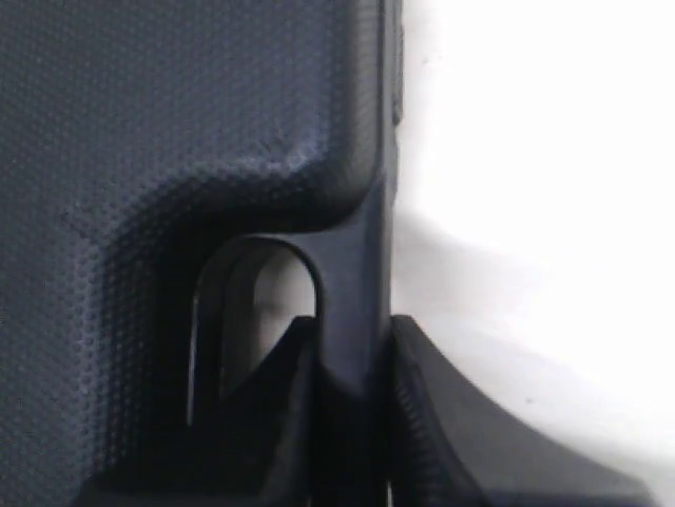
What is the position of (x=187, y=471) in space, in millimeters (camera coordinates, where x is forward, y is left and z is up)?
(57, 16, -26)

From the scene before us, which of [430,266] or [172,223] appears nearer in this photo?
[172,223]

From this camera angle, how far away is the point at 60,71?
86 millimetres

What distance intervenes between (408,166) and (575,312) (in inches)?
2.27

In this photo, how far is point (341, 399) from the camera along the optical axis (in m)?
0.094

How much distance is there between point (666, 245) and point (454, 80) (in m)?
0.068

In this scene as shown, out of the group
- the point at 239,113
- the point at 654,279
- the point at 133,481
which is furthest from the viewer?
the point at 654,279

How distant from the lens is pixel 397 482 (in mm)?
98

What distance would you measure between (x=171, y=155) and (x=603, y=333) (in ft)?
0.367

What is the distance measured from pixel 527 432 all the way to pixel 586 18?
0.374ft

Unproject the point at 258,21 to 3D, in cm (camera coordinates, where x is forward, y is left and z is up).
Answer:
(8.3, 1.2, 3.3)

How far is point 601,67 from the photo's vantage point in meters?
0.136

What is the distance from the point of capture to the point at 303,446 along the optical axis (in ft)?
0.242

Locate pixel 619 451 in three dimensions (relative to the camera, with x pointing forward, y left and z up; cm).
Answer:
(13.0, -7.0, -5.4)

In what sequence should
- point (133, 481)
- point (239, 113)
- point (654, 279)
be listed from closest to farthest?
point (133, 481)
point (239, 113)
point (654, 279)

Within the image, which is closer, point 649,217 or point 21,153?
point 21,153

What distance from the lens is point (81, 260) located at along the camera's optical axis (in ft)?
0.275

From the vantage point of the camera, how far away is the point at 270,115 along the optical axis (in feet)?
0.268

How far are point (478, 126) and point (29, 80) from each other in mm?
106

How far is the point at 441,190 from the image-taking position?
0.144 meters

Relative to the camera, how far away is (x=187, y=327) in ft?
0.307

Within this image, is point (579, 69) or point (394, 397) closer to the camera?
point (394, 397)

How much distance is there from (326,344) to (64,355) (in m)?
0.043
